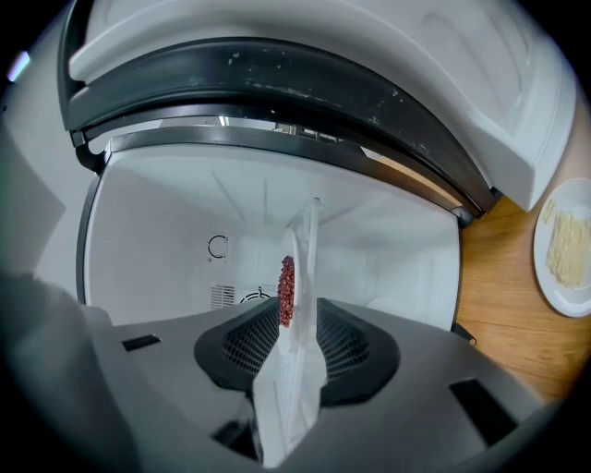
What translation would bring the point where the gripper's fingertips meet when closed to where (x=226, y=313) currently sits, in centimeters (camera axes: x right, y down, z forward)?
(-3.4, -0.4, -3.4)

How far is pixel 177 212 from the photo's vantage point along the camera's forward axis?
16.0 cm

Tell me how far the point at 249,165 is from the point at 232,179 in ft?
0.083

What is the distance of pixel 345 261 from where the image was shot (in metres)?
0.316

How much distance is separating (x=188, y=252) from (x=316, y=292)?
26.9 cm

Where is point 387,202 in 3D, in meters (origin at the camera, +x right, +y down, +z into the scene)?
(0.088, -0.028, 0.118)

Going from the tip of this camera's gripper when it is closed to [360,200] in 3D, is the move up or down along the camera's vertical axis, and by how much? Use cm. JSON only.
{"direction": "up", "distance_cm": 8.2}

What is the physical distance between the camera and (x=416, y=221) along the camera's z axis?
148 millimetres

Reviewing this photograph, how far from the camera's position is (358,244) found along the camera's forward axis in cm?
31.5

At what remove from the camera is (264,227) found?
26.5 centimetres

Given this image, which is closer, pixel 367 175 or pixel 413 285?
pixel 367 175

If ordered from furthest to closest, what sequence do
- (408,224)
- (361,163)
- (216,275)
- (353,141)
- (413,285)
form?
(216,275)
(413,285)
(408,224)
(361,163)
(353,141)

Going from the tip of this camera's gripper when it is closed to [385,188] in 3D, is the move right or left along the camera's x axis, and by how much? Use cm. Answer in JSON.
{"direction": "right", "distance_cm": 8.3}

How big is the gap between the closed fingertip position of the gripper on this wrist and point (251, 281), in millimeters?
182

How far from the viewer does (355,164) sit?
9.5 cm

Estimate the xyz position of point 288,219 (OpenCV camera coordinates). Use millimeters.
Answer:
(-9, -18, 204)

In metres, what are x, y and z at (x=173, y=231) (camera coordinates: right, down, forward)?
(-0.174, 0.000, 0.163)

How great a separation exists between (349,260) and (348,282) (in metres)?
0.051

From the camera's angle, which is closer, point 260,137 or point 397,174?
point 260,137

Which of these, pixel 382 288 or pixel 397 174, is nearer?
pixel 397 174

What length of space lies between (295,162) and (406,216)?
145 millimetres

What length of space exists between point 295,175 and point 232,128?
56mm

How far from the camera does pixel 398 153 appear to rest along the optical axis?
2.54 inches

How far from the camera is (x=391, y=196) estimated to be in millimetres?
107

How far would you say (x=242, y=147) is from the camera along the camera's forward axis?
80mm

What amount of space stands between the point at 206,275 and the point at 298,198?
0.808 feet

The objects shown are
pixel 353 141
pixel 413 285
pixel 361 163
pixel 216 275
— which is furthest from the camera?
pixel 216 275
